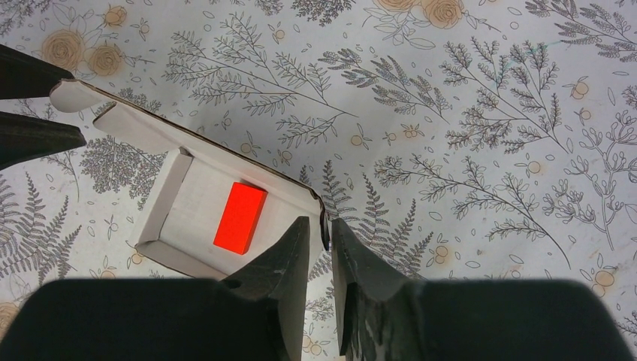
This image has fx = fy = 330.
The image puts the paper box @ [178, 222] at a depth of 10.2 in.
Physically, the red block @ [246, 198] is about 2.0 in in length.
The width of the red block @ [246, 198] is 1.0 in.
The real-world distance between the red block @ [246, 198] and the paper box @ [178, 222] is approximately 2.5 in.
